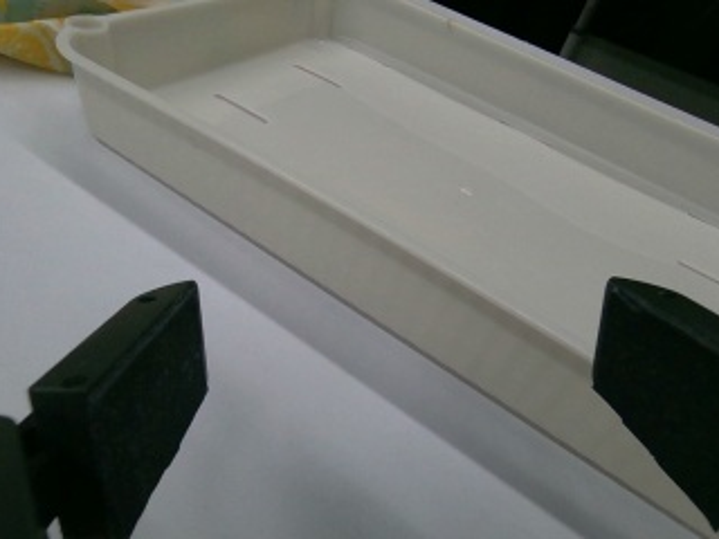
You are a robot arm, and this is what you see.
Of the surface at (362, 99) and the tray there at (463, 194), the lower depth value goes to the tray there at (463, 194).
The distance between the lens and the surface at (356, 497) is thirteen centimetres.
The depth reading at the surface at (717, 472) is seven centimetres.
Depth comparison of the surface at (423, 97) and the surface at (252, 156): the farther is the surface at (423, 97).
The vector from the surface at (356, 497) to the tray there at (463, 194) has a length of fifteen centimetres.
